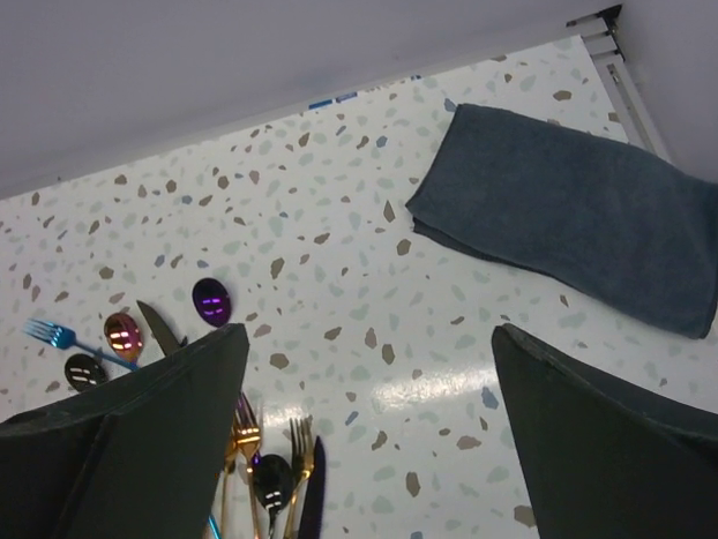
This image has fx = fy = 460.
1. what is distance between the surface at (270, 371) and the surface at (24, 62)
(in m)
0.41 metres
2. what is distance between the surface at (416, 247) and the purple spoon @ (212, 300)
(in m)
0.22 metres
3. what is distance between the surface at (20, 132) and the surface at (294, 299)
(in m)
0.41 metres
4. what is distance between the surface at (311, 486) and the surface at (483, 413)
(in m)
0.17 metres
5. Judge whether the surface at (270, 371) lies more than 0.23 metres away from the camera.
yes
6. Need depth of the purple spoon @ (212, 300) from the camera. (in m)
0.48 metres
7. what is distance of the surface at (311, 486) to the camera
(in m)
0.41 metres
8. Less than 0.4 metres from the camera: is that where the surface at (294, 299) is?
no
